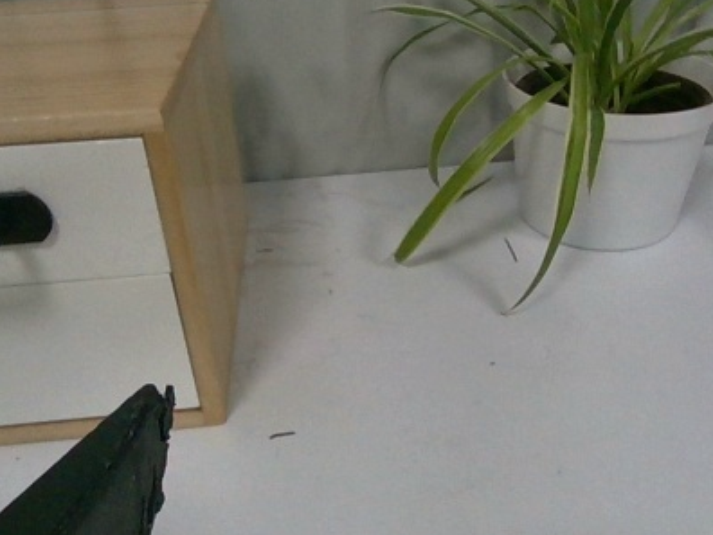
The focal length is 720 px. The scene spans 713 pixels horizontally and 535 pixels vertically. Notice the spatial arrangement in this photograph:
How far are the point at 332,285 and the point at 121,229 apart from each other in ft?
0.766

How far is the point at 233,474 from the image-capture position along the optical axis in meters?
0.423

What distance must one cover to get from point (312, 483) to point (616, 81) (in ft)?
1.259

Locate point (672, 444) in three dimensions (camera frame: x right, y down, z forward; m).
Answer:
(0.187, 0.104, 0.426)

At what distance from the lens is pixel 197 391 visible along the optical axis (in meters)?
0.437

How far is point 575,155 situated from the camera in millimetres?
490

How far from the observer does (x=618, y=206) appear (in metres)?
0.565

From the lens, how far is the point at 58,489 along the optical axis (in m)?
0.079

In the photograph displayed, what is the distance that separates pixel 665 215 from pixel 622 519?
0.288 metres

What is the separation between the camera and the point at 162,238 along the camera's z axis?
37.2 cm

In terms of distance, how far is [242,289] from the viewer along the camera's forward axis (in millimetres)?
577

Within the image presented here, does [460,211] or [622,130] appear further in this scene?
[460,211]

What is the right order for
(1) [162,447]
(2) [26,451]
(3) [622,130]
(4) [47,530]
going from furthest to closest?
(3) [622,130], (2) [26,451], (1) [162,447], (4) [47,530]

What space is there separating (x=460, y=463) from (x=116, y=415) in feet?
1.167

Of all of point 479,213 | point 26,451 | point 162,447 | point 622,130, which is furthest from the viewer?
point 479,213

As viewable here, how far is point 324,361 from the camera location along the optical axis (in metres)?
0.502

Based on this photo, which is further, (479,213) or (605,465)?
(479,213)

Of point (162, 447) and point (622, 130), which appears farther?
point (622, 130)

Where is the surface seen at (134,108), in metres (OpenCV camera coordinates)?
(-0.106, -0.076, 0.339)

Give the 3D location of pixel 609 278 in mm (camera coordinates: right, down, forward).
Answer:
(201, 8, 565)

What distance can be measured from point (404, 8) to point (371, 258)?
0.211 meters

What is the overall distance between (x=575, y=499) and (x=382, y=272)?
9.69 inches

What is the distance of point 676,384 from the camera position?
46.6 centimetres
